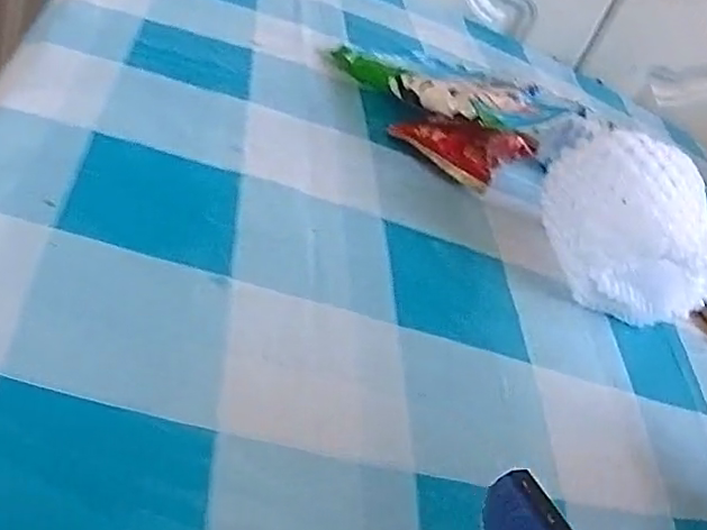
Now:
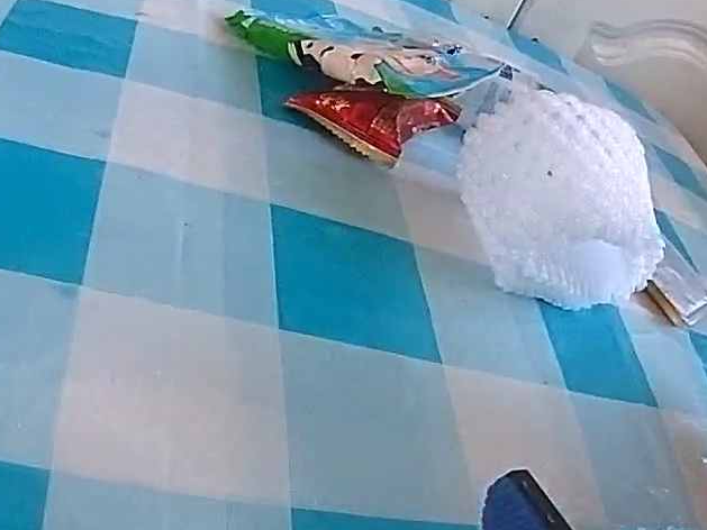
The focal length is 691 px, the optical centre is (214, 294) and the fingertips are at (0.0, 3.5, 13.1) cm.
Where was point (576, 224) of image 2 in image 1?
[647, 245]
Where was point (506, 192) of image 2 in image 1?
[584, 216]
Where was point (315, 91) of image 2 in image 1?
[413, 121]
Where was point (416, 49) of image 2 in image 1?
[502, 87]
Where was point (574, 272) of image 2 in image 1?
[642, 289]
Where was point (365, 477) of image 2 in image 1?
[473, 453]
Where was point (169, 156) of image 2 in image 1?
[294, 172]
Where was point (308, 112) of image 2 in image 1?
[408, 140]
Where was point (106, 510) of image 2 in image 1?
[263, 466]
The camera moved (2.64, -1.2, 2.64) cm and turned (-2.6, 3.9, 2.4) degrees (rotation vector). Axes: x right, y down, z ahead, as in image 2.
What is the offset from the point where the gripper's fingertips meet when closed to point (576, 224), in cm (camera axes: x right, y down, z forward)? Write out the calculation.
Match in image 1: (647, 245)
Lens distortion: too large to triangulate
Depth by eye ≈ 21.5 cm
Right of the camera ≈ 12.6 cm
Down from the camera ≈ -2.4 cm
Offset = (right, down, depth) - fingertips = (12.6, -2.4, 21.5) - (0.0, 3.5, 13.1) = (12.6, -5.9, 8.4) cm
Would the fingertips close on that exact spot? no
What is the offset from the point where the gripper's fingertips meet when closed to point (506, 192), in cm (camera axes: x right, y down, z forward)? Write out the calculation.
Match in image 1: (584, 216)
Lens distortion: too large to triangulate
Depth by eye ≈ 23.1 cm
Right of the camera ≈ 10.5 cm
Down from the camera ≈ -3.7 cm
Offset = (right, down, depth) - fingertips = (10.5, -3.7, 23.1) - (0.0, 3.5, 13.1) = (10.5, -7.2, 10.0) cm
Would the fingertips close on that exact spot? no
